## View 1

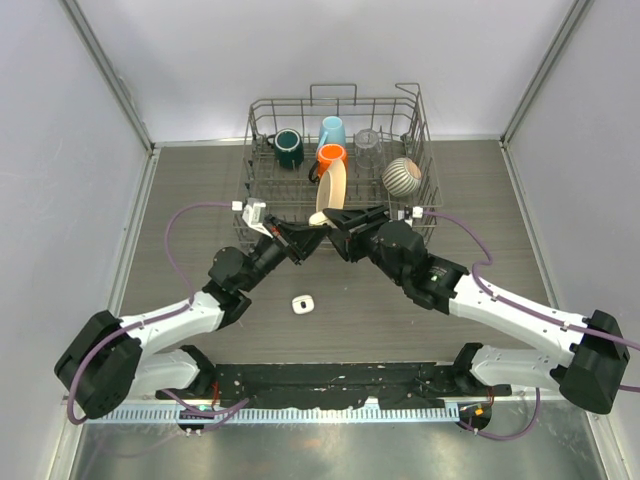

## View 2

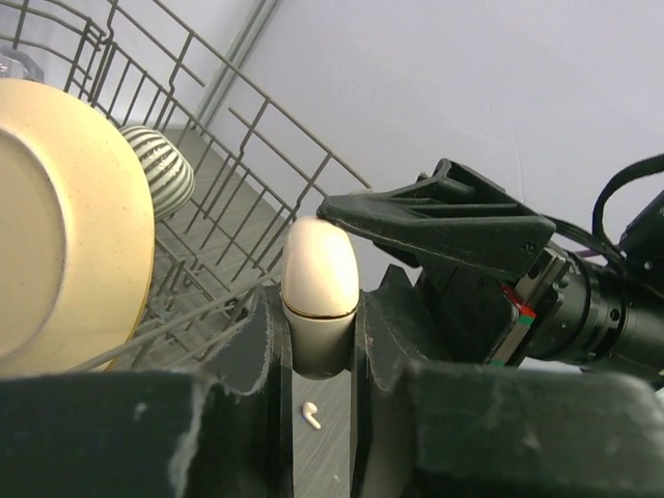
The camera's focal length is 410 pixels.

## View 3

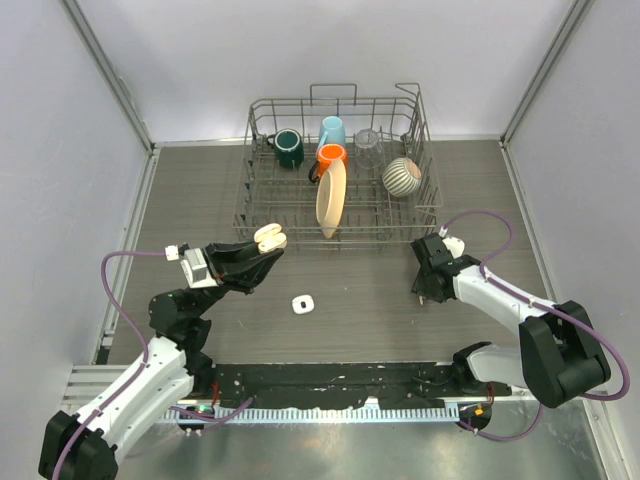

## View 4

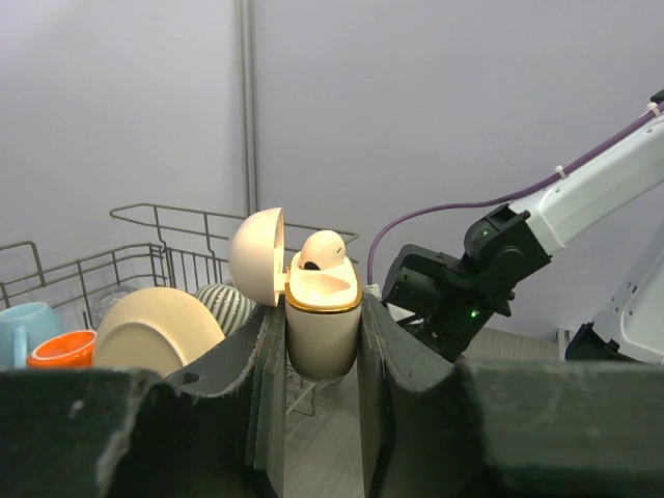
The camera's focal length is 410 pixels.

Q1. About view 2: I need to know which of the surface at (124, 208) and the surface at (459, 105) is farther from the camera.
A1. The surface at (459, 105)

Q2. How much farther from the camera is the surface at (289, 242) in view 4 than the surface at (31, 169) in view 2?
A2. 78.9 cm

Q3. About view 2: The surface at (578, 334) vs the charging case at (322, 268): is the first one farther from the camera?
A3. Yes

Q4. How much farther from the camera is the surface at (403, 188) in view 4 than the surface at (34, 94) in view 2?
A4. 61.3 cm

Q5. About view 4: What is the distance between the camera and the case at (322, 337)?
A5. 11.3 cm

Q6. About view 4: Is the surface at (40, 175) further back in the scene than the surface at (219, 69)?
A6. No

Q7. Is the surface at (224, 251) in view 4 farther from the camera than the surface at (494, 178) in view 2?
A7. Yes

